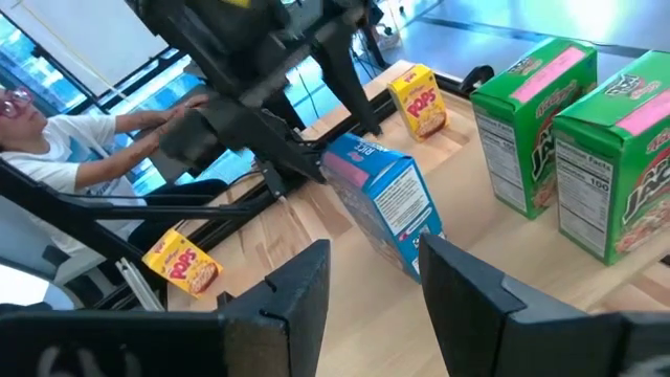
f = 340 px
Q1. What's the approach distance from the fingertips to the green cereal box at (525,95)? No need to be exact.
A1. 13 centimeters.

Q2. What is the lateral distance, with direction, from the gripper tips to the green cereal box at (525,95)? No need to be exact.
A2. It comes to 11 centimeters right.

Q3. fingertips to the blue cereal box at (373,174) under 20 centimeters?
A3. yes

Q4. To aim at the green cereal box at (525,95), must I shift up or down in what my camera sees?
A4. Go up.

